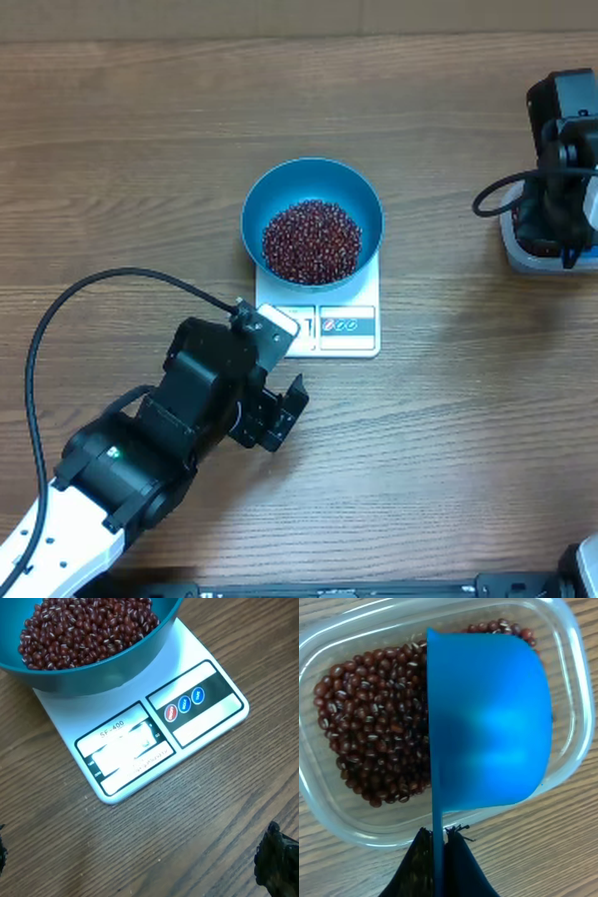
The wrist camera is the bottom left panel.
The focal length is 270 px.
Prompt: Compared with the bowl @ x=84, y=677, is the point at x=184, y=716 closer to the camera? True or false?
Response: false

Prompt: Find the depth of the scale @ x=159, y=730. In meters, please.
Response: 0.230 m

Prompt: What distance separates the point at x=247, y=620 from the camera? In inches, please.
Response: 11.2 in

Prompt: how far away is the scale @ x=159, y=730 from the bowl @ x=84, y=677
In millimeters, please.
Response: 87 mm

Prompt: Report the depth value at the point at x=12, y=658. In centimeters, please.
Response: 21.7 cm

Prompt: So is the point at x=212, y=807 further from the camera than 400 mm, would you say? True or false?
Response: false

